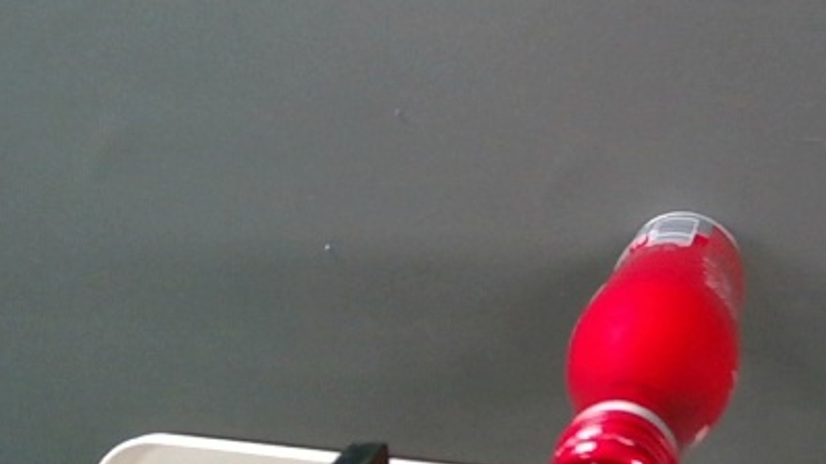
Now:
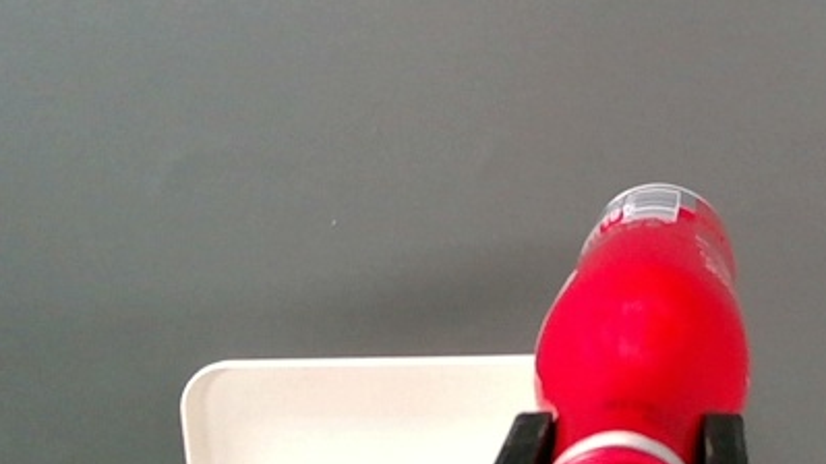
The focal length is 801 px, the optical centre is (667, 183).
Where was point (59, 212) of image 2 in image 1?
out of view
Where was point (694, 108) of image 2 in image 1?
out of view
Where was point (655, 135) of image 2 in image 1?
out of view
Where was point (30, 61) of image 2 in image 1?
out of view
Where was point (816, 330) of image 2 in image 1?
out of view
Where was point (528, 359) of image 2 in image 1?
out of view
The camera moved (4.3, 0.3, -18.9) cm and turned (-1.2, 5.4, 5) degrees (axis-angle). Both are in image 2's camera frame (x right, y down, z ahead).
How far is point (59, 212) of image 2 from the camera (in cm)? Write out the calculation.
Same point in image 1: out of view, so can't triangulate
Depth by eye: about 52.6 cm
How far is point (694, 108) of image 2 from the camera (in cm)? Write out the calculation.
Same point in image 1: out of view, so can't triangulate
Depth by eye: about 52.9 cm
